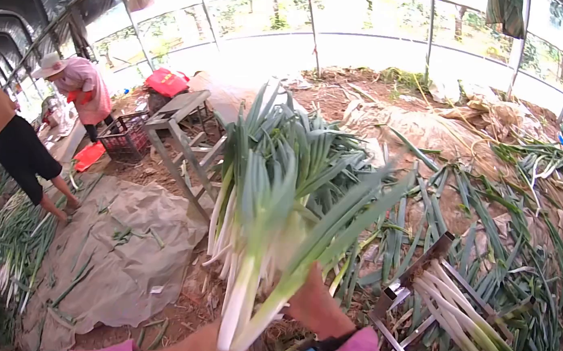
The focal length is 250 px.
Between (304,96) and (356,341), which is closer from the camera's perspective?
(356,341)

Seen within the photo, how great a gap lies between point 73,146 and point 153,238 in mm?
1973

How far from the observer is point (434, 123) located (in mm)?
1484

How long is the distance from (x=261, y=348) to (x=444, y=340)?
0.691 metres

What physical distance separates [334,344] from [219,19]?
5648 mm

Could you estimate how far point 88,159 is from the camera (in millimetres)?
1918

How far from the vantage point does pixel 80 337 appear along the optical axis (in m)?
0.733

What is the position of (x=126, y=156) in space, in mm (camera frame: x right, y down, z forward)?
(-1272, -185, 1767)

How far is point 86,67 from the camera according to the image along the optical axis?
140.2 centimetres

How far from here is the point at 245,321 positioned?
320 mm

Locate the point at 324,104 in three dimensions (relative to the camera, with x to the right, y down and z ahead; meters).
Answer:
(0.343, -0.567, 1.893)

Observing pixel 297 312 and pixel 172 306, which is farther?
pixel 172 306

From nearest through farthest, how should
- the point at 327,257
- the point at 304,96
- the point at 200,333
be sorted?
1. the point at 200,333
2. the point at 327,257
3. the point at 304,96

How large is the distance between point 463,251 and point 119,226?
1.892 meters

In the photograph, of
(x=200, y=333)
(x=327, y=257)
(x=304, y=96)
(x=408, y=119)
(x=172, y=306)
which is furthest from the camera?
(x=304, y=96)

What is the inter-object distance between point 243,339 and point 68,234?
1.711 meters

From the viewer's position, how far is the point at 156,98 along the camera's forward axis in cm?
178.0

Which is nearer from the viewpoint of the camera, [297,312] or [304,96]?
[297,312]

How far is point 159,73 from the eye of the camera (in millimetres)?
1798

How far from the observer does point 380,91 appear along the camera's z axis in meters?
1.946

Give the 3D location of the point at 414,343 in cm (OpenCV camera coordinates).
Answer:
(49.7, 59.7, 65.8)

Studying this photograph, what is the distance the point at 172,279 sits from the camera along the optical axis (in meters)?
1.001

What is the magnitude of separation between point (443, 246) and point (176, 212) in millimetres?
1285
